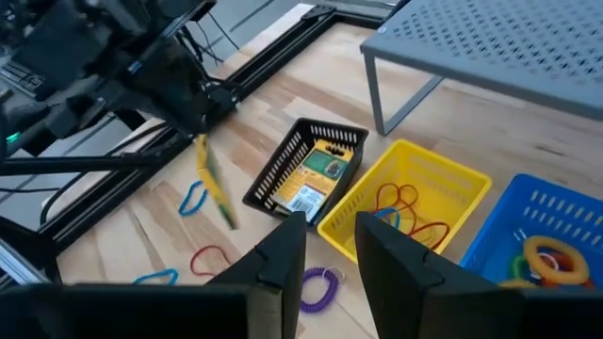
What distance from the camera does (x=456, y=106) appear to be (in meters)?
0.446

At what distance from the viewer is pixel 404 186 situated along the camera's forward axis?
0.387 metres

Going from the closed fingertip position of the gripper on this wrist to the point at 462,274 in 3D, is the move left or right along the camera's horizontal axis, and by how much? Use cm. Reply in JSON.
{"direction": "right", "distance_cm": 2.2}

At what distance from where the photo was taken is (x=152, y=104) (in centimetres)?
27.2

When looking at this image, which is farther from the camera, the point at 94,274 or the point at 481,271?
the point at 94,274

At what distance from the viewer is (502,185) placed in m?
0.356

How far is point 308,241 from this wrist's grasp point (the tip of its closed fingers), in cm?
29.2

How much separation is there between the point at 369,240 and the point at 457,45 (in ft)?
0.922

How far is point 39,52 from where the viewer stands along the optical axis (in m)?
0.196

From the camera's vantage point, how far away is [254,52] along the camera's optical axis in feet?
2.321

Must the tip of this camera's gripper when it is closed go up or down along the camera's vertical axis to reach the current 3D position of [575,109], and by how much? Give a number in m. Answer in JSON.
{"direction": "up", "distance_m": 0.063}

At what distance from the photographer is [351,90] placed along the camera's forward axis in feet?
1.773

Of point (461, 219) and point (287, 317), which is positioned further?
point (461, 219)

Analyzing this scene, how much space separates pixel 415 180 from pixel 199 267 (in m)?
0.310

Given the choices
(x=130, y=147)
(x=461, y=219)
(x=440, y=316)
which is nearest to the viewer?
(x=440, y=316)

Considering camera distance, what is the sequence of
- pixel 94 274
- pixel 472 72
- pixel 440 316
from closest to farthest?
pixel 440 316 < pixel 472 72 < pixel 94 274

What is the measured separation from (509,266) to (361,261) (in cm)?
28.4

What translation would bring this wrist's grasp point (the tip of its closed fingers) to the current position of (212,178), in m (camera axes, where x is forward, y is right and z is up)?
(0.179, -0.095, 0.011)

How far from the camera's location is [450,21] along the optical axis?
320 mm

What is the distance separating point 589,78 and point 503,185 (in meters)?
0.157

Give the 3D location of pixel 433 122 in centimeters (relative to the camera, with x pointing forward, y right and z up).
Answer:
(44.3, 19.1, 6.9)

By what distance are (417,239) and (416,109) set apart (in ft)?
0.711

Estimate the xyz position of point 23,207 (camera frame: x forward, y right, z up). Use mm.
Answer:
(600, -552, -73)

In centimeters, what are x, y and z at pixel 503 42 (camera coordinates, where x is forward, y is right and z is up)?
(27.6, 18.3, 11.6)

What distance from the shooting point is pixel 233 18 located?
3.023 metres

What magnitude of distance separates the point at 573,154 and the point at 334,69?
393 millimetres

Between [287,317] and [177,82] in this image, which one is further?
[177,82]
